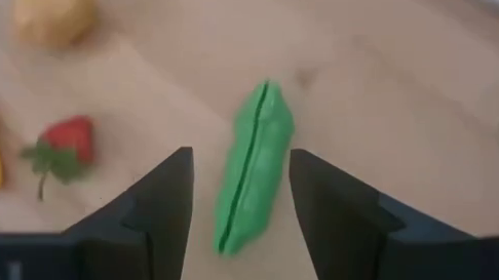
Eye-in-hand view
Query: The green pea pod doesn't move. Which way, right or left, does the strawberry near <60, 155> need to travel in the image to reach it?
A: right
B: left
Result: A
Query: Would moving the gripper ahead by 0.15 meters leave its fingertips short of the strawberry near <60, 155>?
A: Yes
B: No
Result: B
